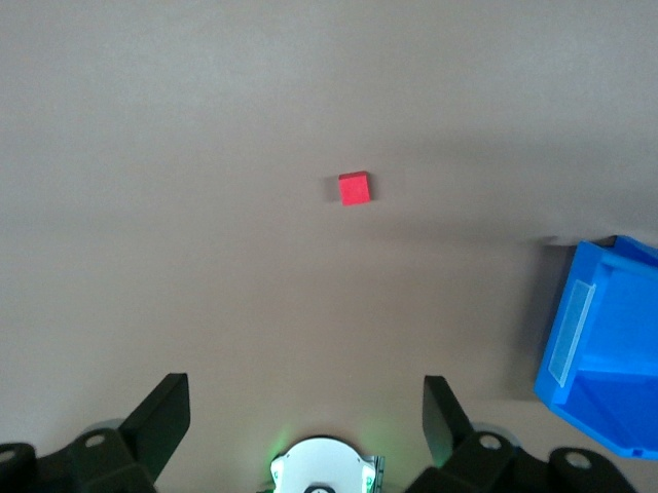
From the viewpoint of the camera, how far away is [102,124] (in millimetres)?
524

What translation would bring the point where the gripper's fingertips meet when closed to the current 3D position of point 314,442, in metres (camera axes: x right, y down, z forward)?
(-0.021, 0.270, 0.524)

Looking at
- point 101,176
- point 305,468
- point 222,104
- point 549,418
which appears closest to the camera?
point 222,104

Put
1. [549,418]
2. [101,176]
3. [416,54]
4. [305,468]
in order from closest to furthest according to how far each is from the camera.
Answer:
[416,54] < [101,176] < [549,418] < [305,468]

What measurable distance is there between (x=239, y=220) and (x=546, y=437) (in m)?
0.613

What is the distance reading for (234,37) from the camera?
47.6 cm

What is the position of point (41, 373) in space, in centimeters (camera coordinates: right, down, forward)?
(-50.1, 21.1, 68.1)

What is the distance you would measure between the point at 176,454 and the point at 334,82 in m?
0.695

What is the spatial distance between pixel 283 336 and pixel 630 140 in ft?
1.767

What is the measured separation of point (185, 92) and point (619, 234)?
601 mm

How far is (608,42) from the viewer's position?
1.489ft

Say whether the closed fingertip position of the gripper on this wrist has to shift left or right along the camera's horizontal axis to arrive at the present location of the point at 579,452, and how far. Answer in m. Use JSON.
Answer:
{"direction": "right", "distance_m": 0.072}

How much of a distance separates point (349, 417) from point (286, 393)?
0.114 metres

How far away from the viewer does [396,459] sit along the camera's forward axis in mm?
699

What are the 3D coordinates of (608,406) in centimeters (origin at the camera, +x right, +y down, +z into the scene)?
(38.9, 21.9, 55.6)

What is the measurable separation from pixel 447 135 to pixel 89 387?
0.709m

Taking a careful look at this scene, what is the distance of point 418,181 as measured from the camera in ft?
1.720

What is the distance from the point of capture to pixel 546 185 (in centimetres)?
51.5

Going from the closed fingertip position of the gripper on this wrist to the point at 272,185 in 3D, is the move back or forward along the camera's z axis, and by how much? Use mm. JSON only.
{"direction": "forward", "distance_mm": 375}

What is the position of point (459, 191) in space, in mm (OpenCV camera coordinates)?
(168, -78, 526)

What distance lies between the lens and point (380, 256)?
1.854 ft

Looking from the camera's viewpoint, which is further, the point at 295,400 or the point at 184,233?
the point at 295,400

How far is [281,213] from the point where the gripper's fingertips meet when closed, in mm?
409

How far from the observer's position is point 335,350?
0.626m

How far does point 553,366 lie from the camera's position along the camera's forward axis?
561 mm

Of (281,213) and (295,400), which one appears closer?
(281,213)
